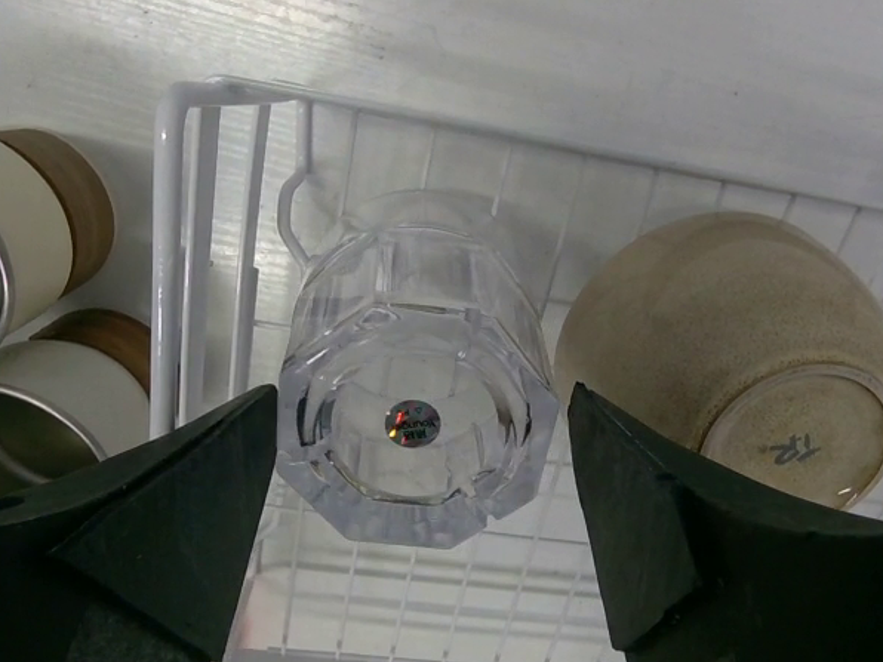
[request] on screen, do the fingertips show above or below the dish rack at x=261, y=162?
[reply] Below
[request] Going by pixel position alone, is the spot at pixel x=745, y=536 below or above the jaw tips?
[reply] Below
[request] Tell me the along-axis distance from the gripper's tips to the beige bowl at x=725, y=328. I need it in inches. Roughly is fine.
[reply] 1 inch
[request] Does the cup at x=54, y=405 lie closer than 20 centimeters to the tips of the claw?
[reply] Yep
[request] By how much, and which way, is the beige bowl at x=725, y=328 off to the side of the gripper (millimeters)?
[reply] Right by 86 millimeters
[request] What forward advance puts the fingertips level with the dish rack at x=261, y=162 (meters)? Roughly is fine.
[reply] 0.12 meters
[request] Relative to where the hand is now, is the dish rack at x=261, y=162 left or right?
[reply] Left
